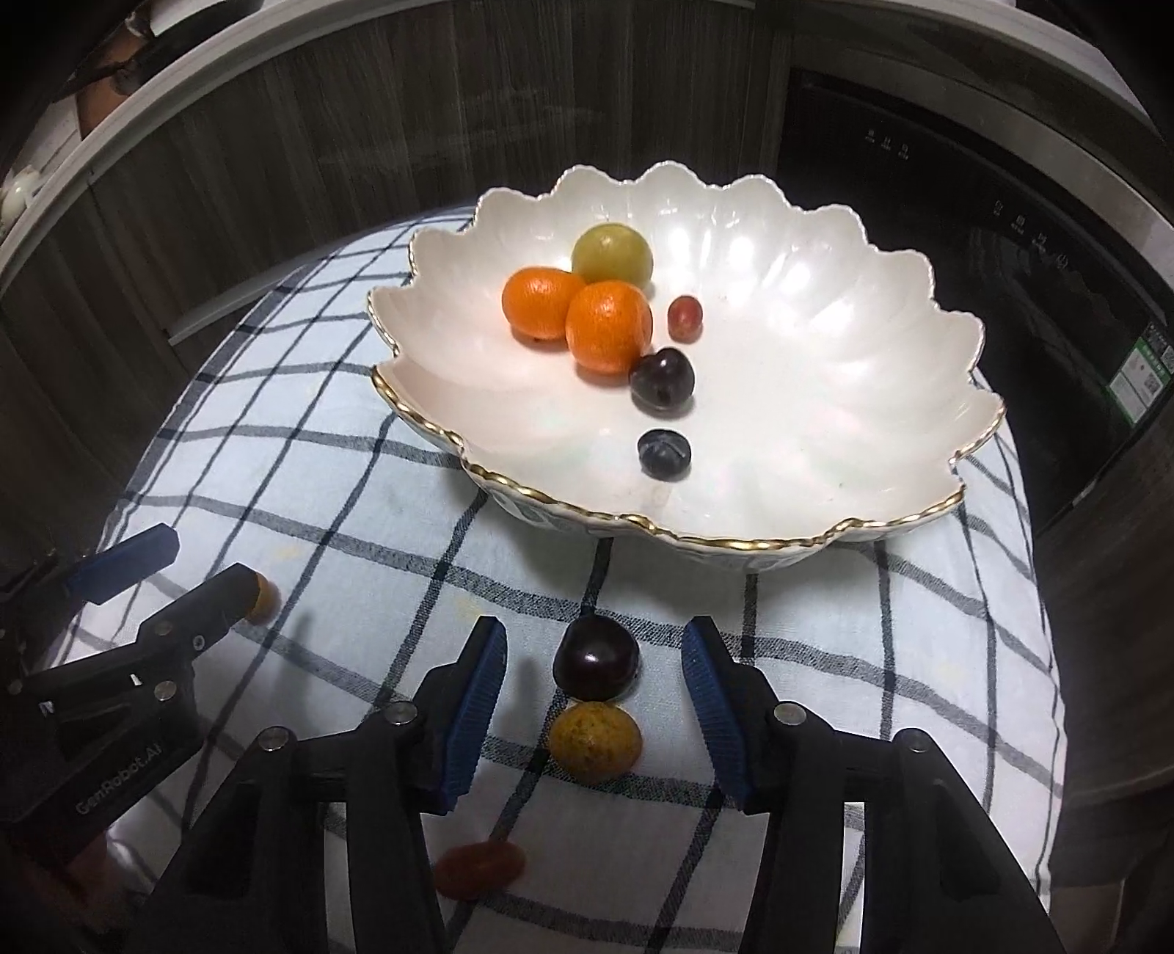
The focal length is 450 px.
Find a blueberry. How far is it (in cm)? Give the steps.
Position in the image: (666, 455)
Edge pixels: (638, 454), (690, 454)
Size in pixels = 690 - 638 = 52 px
True size: about 2.0 cm
Depth = focal length * true size / size in pixels = 450 * 2.0 / 52 = 17.3 cm
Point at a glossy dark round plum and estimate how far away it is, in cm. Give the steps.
Position in the image: (596, 657)
Edge pixels: (558, 647), (636, 673)
Size in pixels = sqrt((636 - 558)^2 + (673 - 647)^2) = 82 px
True size: about 2.5 cm
Depth = focal length * true size / size in pixels = 450 * 2.5 / 82 = 13.7 cm
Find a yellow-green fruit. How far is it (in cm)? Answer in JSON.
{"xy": [609, 249], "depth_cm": 21.8}
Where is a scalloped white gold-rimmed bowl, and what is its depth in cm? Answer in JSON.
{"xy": [829, 422], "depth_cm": 19.4}
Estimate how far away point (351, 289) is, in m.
0.29
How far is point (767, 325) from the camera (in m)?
0.24
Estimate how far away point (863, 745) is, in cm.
6.9
